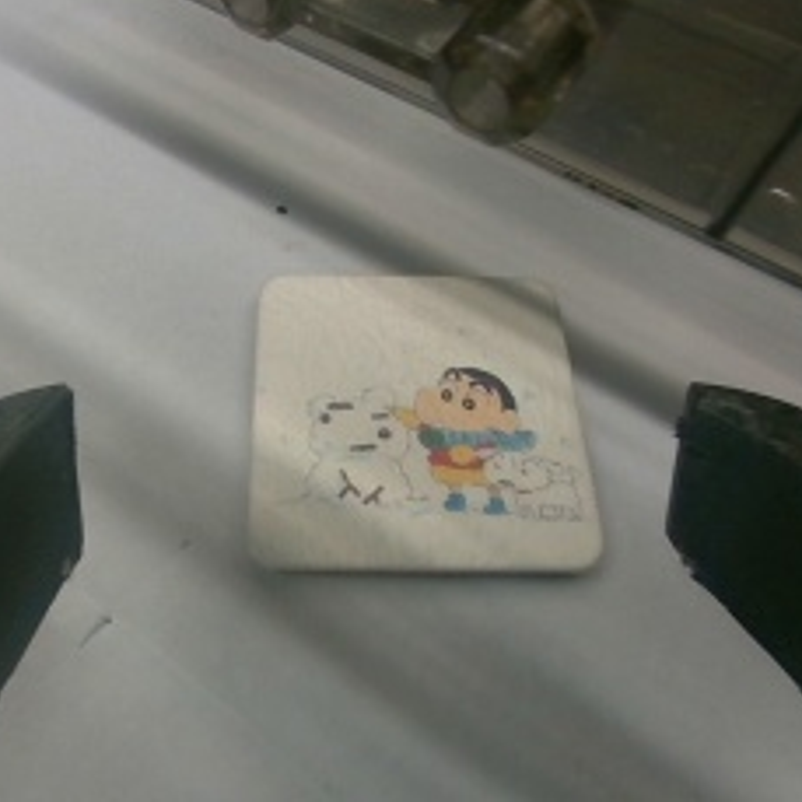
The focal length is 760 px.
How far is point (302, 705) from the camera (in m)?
0.114
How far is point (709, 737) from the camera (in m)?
0.113
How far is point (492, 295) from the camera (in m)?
0.147
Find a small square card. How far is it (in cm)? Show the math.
Position in the image: (422, 460)
Opposite edges: (253, 423), (579, 423)
Span in pixels = 579 - 253 = 326 px
Actual span ≈ 5.7 cm
Depth = focal length × actual span / span in pixels = 760 × 5.7 / 326 = 13.3 cm
